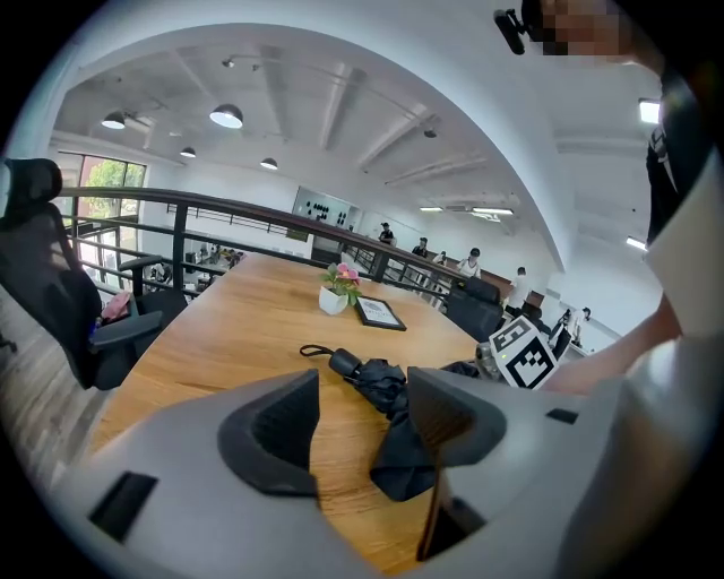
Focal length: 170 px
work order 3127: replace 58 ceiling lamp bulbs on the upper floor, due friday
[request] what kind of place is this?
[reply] an open office space with a railing
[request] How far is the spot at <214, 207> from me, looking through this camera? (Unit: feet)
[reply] ~2 ft
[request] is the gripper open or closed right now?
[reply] it's open, with a gap between the two black fingers.
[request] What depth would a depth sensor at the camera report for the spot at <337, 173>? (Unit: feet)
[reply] ~16 ft
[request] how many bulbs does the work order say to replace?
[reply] 58 bulbs
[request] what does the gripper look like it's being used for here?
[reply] picking up or handling a folded umbrella
